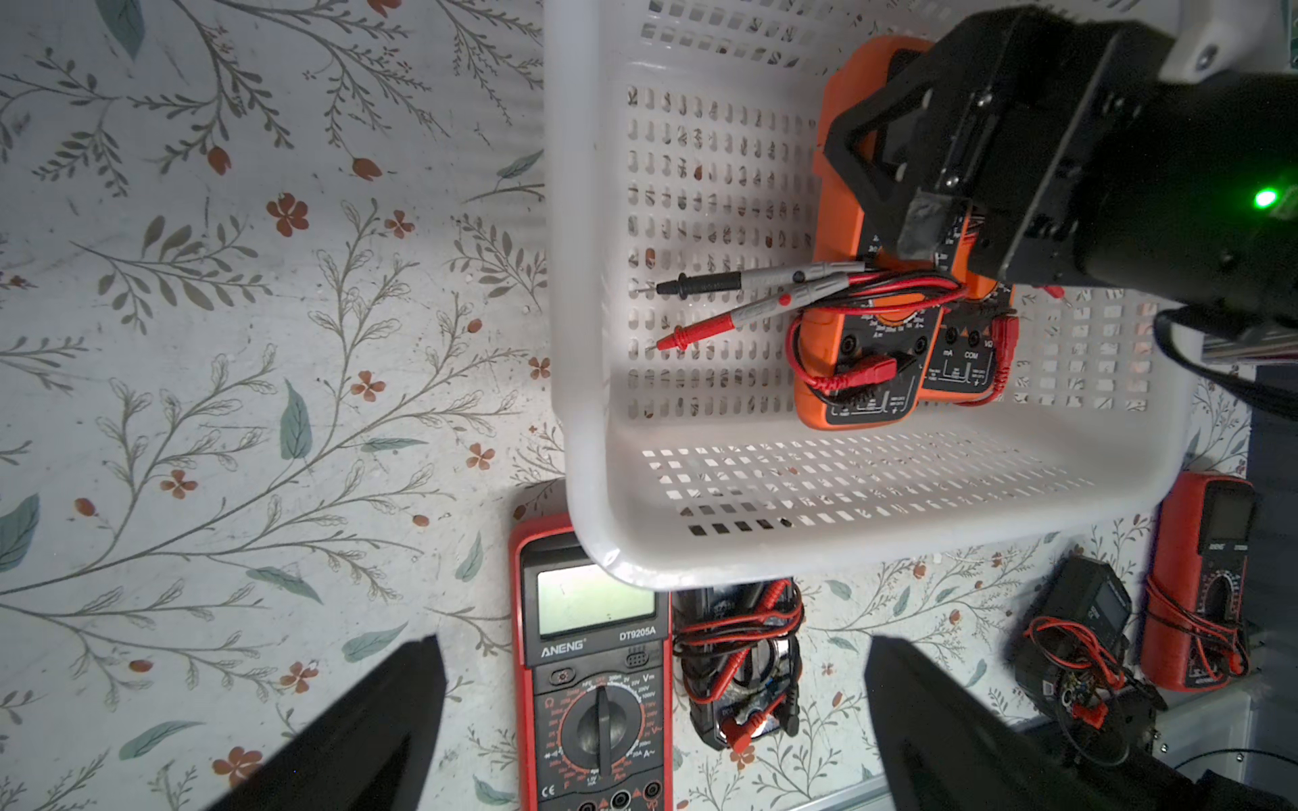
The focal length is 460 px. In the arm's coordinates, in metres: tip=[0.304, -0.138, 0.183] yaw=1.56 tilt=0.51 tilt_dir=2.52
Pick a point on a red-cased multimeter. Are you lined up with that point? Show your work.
Red-cased multimeter: at (592, 626)
Going straight down, the gripper lands at: (590, 548)
Gap right in the picture ~ 0.016 m
Gap up in the picture ~ -0.068 m
Picture right, in the arm's axes = (cos(yaw), sin(yaw)) = (cos(1.56), sin(1.56)) = (0.011, 1.000)
Picture up, in the arm's axes = (-sin(yaw), cos(yaw)) = (-1.000, 0.011)
Move = gap right * picture right + gap up * picture up = 0.016 * (0.011, 1.000) + (-0.068) * (-1.000, 0.011) = (0.068, 0.015) m
New position = tip + move = (0.304, -0.138) + (0.068, 0.015) = (0.372, -0.123) m
Distance to move = sqrt(0.068**2 + 0.015**2) = 0.070 m
Lined up (within 0.02 m)? 0.070 >= 0.02, so no
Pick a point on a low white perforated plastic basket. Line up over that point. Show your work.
Low white perforated plastic basket: at (710, 491)
Going straight down, the gripper lands at: (590, 548)
Gap right in the picture ~ 0.067 m
Gap up in the picture ~ 0.005 m
Picture right, in the arm's axes = (cos(yaw), sin(yaw)) = (cos(1.56), sin(1.56)) = (0.011, 1.000)
Picture up, in the arm's axes = (-sin(yaw), cos(yaw)) = (-1.000, 0.011)
Move = gap right * picture right + gap up * picture up = 0.067 * (0.011, 1.000) + 0.005 * (-1.000, 0.011) = (-0.004, 0.067) m
New position = tip + move = (0.304, -0.138) + (-0.004, 0.067) = (0.300, -0.071) m
Distance to move = sqrt((-0.004)**2 + 0.067**2) = 0.067 m
Lined up already (within 0.02 m)? 0.067 >= 0.02, so no
